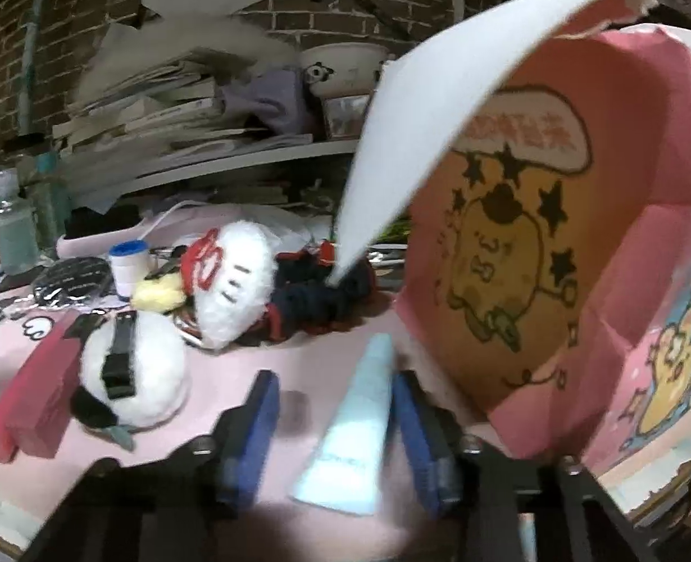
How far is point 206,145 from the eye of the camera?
29.2 cm

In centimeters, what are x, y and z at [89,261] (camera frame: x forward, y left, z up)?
(20.8, 19.3, 1.6)

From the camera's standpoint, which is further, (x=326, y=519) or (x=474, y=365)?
(x=474, y=365)

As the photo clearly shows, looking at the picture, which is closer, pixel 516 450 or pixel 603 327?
pixel 603 327

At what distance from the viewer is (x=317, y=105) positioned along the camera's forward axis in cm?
37.0

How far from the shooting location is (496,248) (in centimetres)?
11.1

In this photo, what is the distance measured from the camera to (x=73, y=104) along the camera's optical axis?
306mm

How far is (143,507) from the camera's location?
59 mm

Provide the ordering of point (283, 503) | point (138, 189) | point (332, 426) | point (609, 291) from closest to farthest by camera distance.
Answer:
point (609, 291) < point (283, 503) < point (332, 426) < point (138, 189)

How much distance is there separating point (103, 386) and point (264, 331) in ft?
0.279

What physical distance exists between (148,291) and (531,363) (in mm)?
182

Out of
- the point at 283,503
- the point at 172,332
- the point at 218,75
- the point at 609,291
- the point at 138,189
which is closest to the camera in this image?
the point at 609,291

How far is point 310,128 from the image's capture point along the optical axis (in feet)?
1.247

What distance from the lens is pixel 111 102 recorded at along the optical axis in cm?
30.1

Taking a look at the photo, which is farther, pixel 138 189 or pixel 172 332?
pixel 138 189

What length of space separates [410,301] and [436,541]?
12.4cm

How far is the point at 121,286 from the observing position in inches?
7.57

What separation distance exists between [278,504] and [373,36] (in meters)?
0.729

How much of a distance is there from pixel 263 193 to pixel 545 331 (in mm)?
357

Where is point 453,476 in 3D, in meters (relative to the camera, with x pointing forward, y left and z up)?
(0.069, -0.026, -0.046)

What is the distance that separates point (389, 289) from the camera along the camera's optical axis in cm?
22.8

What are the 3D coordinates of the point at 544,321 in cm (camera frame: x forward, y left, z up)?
(8.8, -5.8, -1.2)

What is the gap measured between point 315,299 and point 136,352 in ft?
0.287
